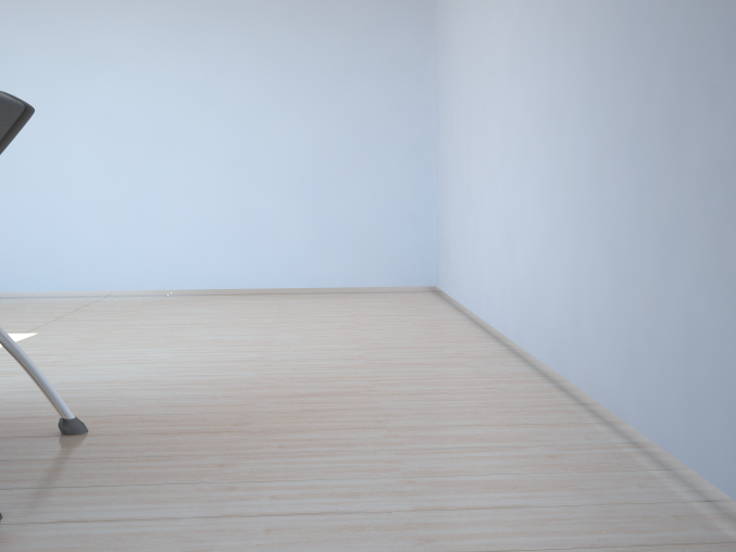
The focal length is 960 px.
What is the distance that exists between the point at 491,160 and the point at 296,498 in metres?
2.82

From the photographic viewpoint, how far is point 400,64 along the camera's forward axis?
6769 millimetres

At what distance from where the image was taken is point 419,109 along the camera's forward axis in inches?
268

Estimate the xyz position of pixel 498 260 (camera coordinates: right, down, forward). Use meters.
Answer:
(0.61, -0.07, 4.47)

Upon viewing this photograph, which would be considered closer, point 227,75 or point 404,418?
point 404,418

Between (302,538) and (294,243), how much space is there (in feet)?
16.5

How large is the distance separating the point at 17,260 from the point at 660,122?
5.40 m

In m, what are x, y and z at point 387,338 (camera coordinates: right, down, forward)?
(0.09, 0.30, 4.58)

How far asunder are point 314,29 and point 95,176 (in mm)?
1816

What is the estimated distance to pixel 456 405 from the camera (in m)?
3.05

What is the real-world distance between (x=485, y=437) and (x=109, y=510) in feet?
3.45

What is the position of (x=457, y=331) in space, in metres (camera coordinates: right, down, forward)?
(0.44, 0.28, 4.78)

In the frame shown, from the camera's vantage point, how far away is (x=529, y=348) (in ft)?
12.5

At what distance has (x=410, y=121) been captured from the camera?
22.3ft

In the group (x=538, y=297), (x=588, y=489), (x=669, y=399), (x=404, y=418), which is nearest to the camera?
(x=588, y=489)

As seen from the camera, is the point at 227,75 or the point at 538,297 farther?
the point at 227,75

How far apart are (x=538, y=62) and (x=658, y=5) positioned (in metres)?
1.28

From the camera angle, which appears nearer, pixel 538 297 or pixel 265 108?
pixel 538 297

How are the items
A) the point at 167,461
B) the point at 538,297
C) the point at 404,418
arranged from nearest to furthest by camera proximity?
the point at 167,461
the point at 404,418
the point at 538,297

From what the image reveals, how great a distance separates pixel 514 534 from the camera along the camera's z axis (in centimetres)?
186

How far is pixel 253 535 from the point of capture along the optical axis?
1.88 m

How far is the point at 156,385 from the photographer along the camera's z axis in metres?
3.46

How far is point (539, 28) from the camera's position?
3.61 metres
